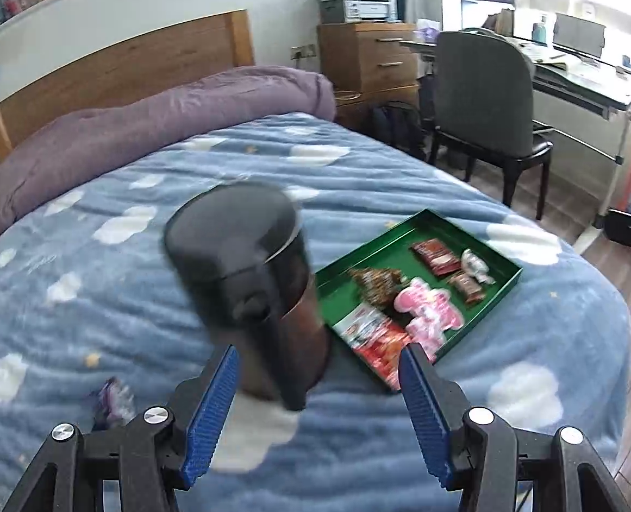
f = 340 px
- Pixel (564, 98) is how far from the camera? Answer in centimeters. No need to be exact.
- ~90 centimeters
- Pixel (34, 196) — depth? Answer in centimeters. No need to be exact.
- ~90 centimeters
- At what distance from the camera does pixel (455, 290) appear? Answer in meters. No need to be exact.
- ~0.49 meters
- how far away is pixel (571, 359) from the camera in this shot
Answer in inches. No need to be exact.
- ~14 inches
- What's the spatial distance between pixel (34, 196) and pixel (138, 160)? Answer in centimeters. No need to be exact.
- ~45 centimeters
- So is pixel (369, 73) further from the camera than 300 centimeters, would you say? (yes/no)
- No
